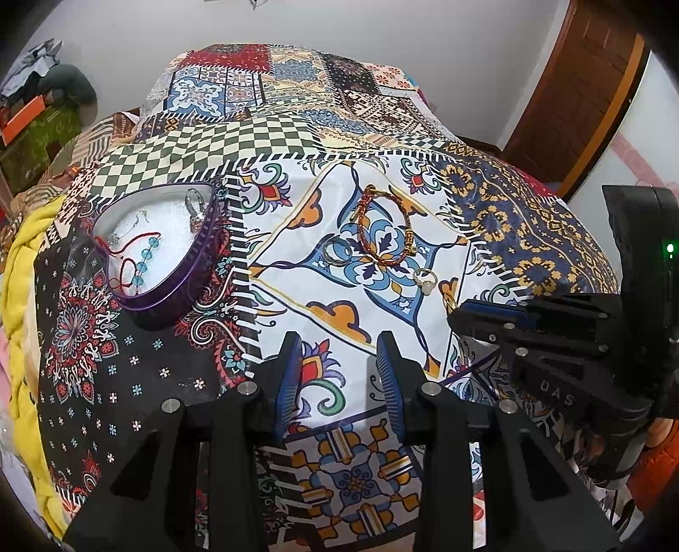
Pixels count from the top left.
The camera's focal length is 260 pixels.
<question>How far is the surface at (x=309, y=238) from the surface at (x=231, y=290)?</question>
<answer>about 68 millimeters</answer>
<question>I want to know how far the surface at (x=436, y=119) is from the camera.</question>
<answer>about 576 millimeters</answer>
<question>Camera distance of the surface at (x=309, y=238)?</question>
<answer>about 189 millimeters</answer>
